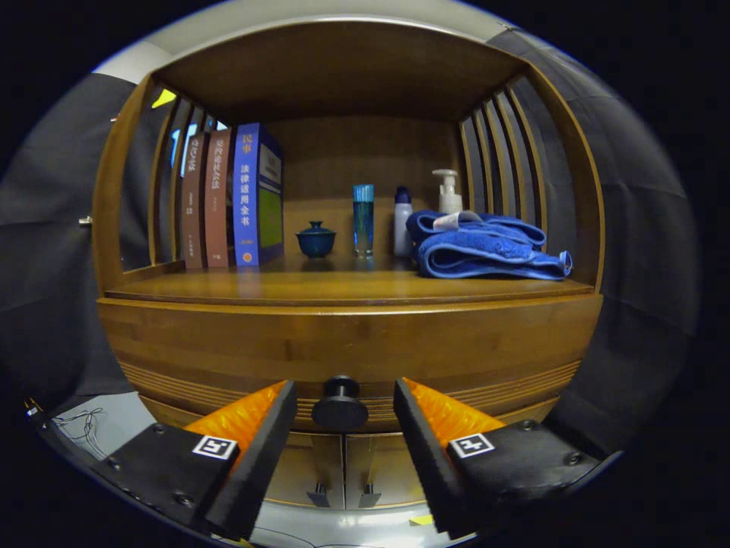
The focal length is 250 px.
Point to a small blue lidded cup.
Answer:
(315, 240)

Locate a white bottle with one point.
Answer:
(402, 222)

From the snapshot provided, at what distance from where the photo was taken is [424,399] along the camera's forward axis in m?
0.114

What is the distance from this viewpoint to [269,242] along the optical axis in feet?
1.334

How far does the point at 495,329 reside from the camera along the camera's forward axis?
0.170 meters

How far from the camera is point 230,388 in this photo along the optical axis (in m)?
0.168

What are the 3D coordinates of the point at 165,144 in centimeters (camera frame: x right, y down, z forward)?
(-29.2, -23.3, 22.9)

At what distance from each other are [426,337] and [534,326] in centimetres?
10.2

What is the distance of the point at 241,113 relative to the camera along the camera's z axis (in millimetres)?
372

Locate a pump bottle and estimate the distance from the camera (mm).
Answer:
(449, 192), 425 mm

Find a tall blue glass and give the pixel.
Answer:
(363, 219)

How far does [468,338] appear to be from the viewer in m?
0.170

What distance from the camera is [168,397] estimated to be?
0.167m

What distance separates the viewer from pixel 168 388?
0.543 feet

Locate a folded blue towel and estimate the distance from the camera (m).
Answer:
(484, 247), 0.224 m

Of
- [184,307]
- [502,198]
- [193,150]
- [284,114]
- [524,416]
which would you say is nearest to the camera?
[184,307]

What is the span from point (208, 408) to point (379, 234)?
458 millimetres

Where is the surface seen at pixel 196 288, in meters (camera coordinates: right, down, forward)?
(-0.162, 0.014, 0.201)

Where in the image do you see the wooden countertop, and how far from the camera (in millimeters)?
(309, 288), 205 millimeters

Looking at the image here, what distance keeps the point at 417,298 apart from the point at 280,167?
0.431m

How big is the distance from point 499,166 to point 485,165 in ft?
0.170

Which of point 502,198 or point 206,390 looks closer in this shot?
point 206,390

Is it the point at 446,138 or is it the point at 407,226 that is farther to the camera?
the point at 446,138
